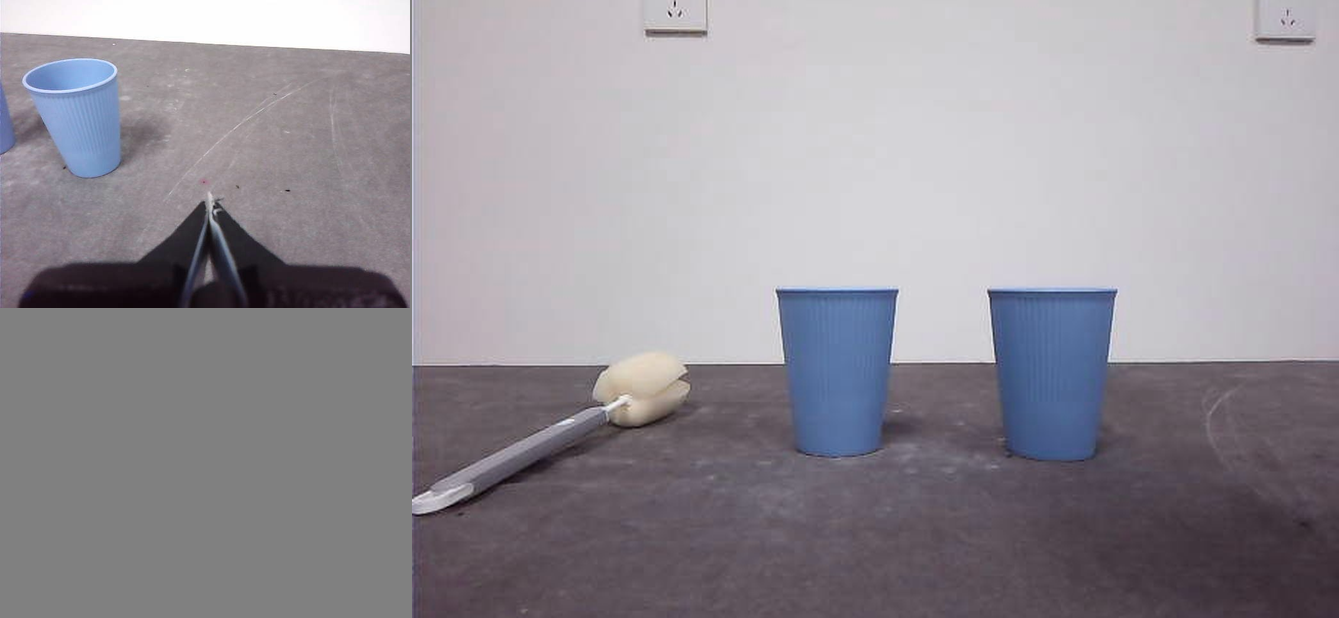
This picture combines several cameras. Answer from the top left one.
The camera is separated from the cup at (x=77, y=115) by 10.3 inches.
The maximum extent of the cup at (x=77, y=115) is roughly 4.7 inches.
